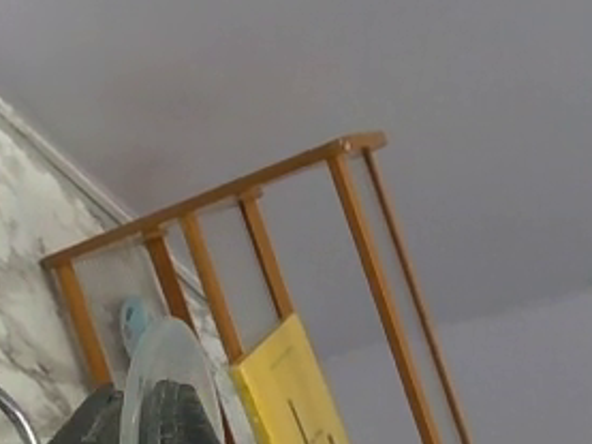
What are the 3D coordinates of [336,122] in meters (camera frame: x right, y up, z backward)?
(0.036, 0.092, -0.816)

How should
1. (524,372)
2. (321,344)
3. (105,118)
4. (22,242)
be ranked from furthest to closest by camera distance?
1. (321,344)
2. (524,372)
3. (105,118)
4. (22,242)

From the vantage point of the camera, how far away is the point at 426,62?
2.496 ft

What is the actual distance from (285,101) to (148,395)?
677 millimetres

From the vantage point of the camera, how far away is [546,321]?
1.032 metres

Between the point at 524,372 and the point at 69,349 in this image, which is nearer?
the point at 69,349

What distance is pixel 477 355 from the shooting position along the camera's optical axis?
1050 mm

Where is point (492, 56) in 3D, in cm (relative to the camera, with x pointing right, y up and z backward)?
(16.5, 14.0, -75.9)

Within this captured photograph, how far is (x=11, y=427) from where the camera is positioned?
633mm

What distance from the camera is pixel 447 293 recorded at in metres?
1.036

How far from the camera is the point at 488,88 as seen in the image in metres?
0.784

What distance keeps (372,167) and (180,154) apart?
22.4cm

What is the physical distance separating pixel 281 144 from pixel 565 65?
25.9 cm

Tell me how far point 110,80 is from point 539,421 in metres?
0.603

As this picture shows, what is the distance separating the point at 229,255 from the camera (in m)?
0.761

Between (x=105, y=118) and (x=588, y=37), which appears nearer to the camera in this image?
(x=588, y=37)

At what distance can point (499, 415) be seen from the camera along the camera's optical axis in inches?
39.24

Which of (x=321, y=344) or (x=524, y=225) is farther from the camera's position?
(x=321, y=344)

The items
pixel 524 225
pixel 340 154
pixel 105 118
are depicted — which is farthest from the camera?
pixel 524 225

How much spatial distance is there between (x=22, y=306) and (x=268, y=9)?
0.324 m

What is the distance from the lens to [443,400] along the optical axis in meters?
0.755

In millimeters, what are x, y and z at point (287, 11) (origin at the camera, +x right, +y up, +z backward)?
(-9, 173, -716)

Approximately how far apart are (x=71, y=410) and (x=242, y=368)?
0.569 ft
